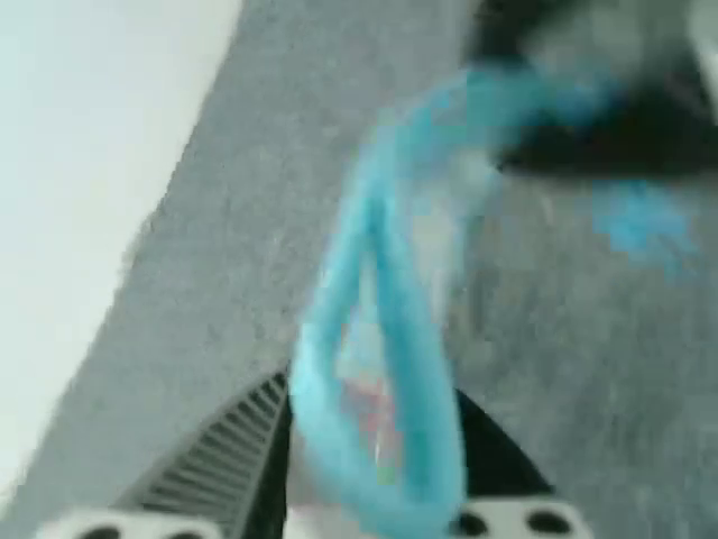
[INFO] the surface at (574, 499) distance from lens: 0.248 metres
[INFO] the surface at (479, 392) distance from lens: 0.278 metres
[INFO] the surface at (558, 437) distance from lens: 0.256 metres
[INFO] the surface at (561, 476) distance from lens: 0.252 metres
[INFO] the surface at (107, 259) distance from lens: 0.468 metres
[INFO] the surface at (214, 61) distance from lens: 0.434 metres
